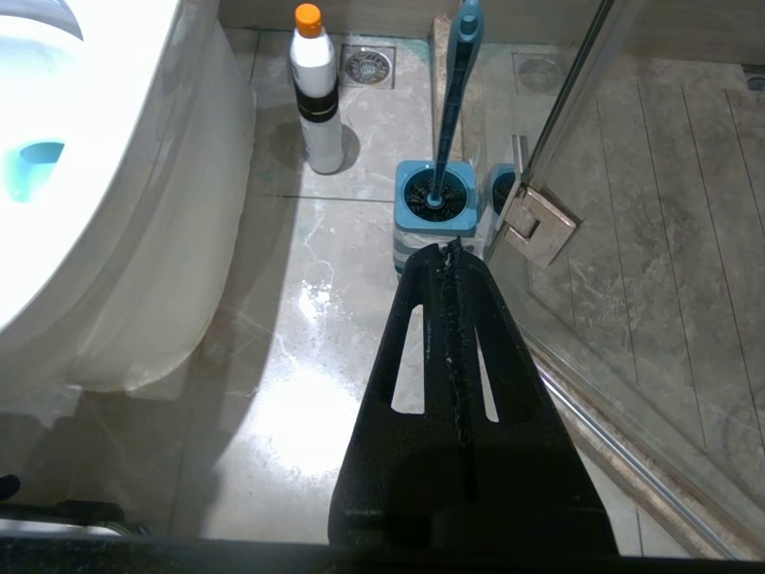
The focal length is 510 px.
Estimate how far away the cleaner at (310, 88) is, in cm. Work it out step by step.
True span ≈ 5.5 cm
Edges: (296, 90), (336, 86)
Span in pixels = √((336 − 296)² + (90 − 86)²) = 40 px
Distance = focal length × true span / span in pixels = 510 × 5.5 / 40 = 70.1 cm
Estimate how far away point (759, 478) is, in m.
0.528
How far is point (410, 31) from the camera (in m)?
0.955
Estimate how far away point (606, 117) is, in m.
0.350
